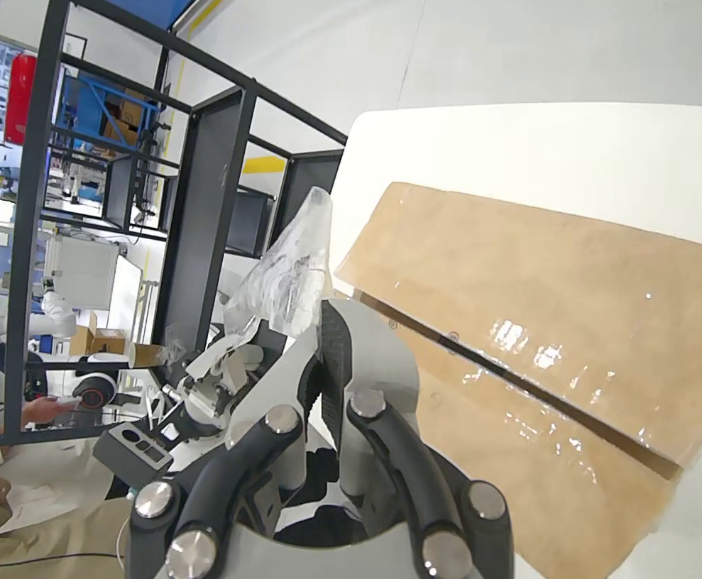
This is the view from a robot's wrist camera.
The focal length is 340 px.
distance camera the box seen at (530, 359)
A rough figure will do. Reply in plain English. The distance between the lens and the box seen at (530, 359) is 0.24 m.
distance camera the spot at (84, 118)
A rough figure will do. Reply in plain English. The distance between the lens and the spot at (84, 118) is 2.94 m.
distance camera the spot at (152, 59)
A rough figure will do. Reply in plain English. The distance between the lens and the spot at (152, 59) is 3.26 m.
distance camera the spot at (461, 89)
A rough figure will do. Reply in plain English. The distance between the lens and the spot at (461, 89) is 1.21 m.
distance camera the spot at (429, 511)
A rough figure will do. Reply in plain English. The distance between the lens and the spot at (429, 511) is 0.07 m.
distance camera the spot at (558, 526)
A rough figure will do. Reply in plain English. The distance between the lens and the spot at (558, 526) is 0.22 m.
